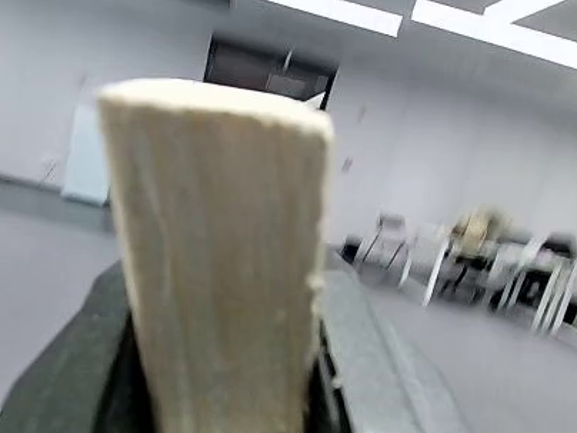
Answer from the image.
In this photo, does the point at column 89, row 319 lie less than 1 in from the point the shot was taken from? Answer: nope
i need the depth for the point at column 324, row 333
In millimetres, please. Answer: 62 mm.
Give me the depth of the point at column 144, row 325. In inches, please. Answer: That's 2.3 in.
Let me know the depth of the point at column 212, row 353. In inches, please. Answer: Depth: 2.3 in.
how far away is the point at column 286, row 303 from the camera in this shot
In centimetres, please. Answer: Depth: 5.9 cm.
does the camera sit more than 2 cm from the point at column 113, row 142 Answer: yep
